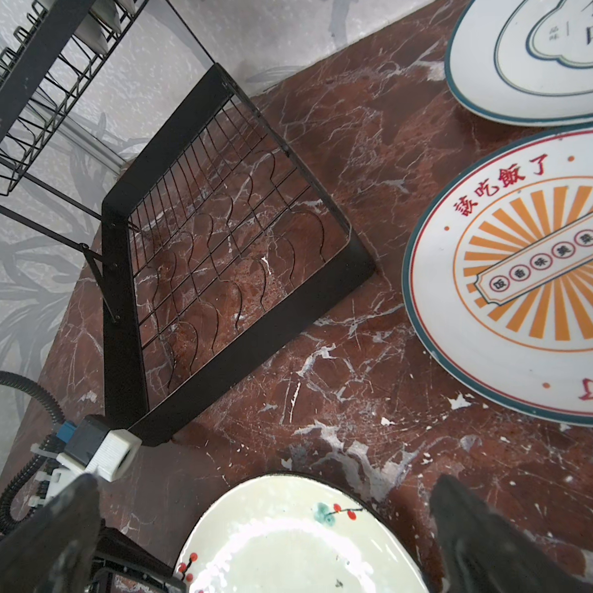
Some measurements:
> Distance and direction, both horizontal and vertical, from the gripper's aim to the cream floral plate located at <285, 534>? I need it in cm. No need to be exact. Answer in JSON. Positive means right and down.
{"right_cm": 2, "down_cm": 17}
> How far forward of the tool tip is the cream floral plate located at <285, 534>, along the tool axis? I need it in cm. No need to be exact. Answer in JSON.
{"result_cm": 9}
